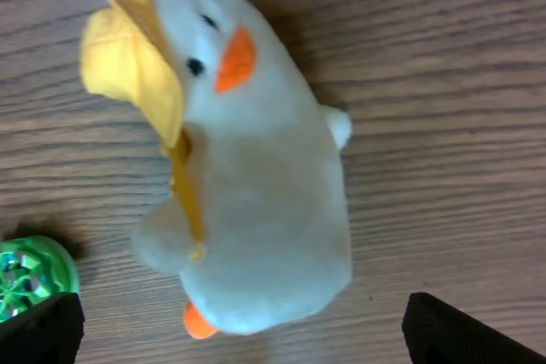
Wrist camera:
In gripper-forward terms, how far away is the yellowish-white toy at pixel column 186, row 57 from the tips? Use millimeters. 25 millimeters
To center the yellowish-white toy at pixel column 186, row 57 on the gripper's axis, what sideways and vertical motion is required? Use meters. left: 0.014 meters; up: 0.065 meters
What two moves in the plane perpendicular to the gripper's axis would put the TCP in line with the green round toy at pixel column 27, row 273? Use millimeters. left: 106 millimeters; down: 39 millimeters
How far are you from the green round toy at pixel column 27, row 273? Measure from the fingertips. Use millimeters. 130 millimeters
